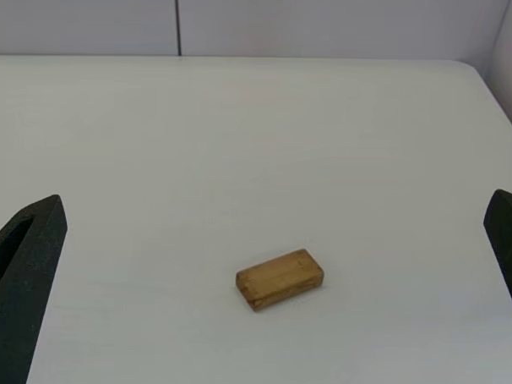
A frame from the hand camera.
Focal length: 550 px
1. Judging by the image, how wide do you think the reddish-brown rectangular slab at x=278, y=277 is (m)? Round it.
0.03 m, roughly.
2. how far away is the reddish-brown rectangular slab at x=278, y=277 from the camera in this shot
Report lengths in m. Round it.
The depth is 0.40 m.
